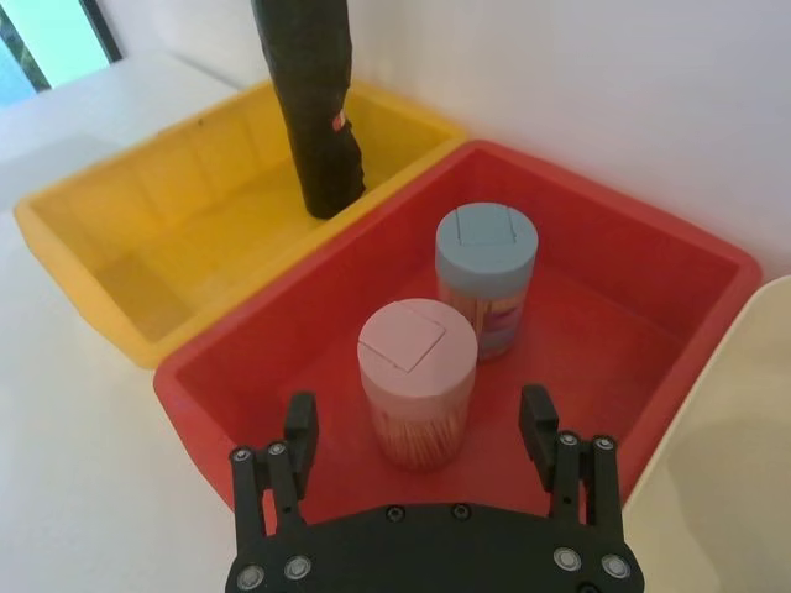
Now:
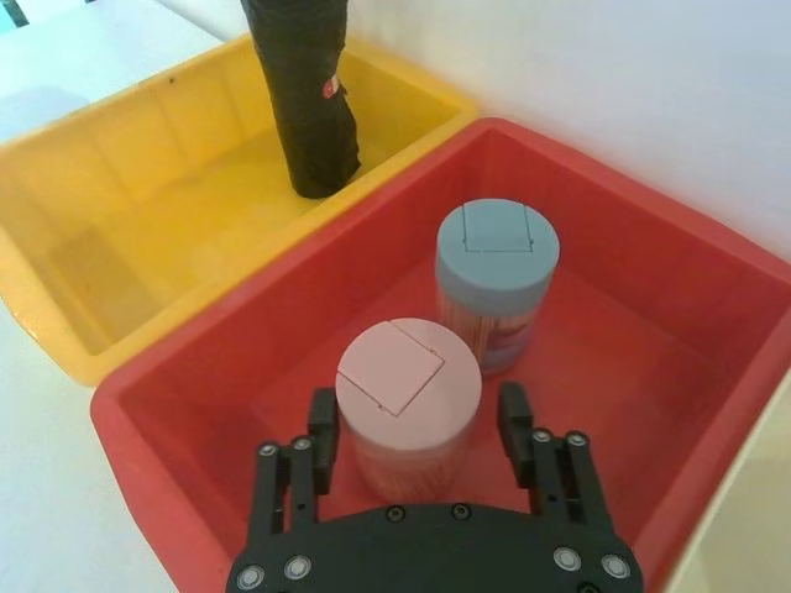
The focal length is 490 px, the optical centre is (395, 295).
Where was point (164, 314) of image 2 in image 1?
[210, 308]
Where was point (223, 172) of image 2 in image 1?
[243, 200]
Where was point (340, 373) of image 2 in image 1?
[361, 342]
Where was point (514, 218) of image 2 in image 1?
[499, 217]
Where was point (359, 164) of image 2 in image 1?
[364, 188]
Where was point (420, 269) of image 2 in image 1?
[423, 274]
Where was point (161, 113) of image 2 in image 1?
[191, 150]
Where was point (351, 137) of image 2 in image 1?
[357, 164]
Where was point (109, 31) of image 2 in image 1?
[135, 86]
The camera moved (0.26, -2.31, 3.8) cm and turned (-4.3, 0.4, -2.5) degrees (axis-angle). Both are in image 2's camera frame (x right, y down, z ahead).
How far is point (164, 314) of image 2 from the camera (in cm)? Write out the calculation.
In image 1: (210, 308)
Lens distortion: small
With the camera's turn undone = (210, 308) rotated by (4.3, -0.4, 2.5) degrees = (206, 263)
Disparity in y = 263 - 314 = -51 px
Pixels from centre = 263 - 295 = -32 px
Depth = (focal length * move down - pixels from centre * move ahead) / disparity = (490 * (-2.31) - (-32) * 3.8) / (-51) = (-1131.9 - (-121.6)) / (-51) = -1010.3 / (-51) = 19.8 cm
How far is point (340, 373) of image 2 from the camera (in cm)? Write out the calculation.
In image 1: (361, 342)
Lens distortion: small
With the camera's turn undone = (361, 342) rotated by (4.3, -0.4, 2.5) degrees = (357, 304)
Disparity in y = 304 - 373 = -69 px
Pixels from centre = 304 - 295 = 9 px
Depth = (focal length * move down - pixels from centre * move ahead) / disparity = (490 * (-2.31) - 9 * 3.8) / (-69) = (-1131.9 - 34.2) / (-69) = -1166.1 / (-69) = 16.9 cm
